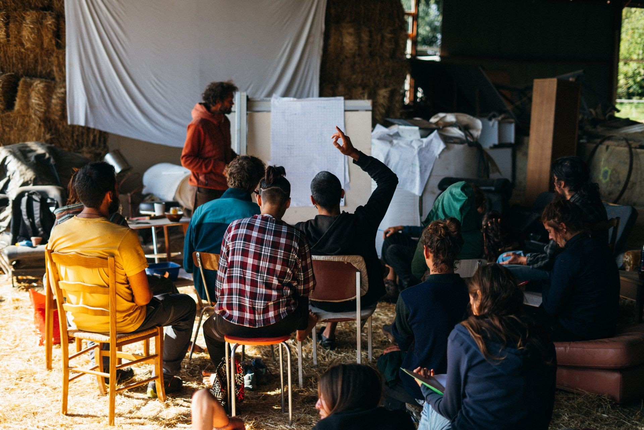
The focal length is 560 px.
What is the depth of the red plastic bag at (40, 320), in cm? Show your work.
Opposite edges: (32, 289), (42, 345)
Actual span ~ 37.1 cm
Apparent span = sqrt((42 - 32)**2 + (345 - 289)**2) = 57 px
Distance from the camera = focal length * actual span / apparent span = 560 * 37.1 / 57 = 364.5 cm
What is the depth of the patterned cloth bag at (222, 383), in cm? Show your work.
Opposite edges: (225, 357), (225, 407)
Actual span ~ 24.9 cm
Apparent span = 407 - 357 = 50 px
Distance from the camera = focal length * actual span / apparent span = 560 * 24.9 / 50 = 278.9 cm
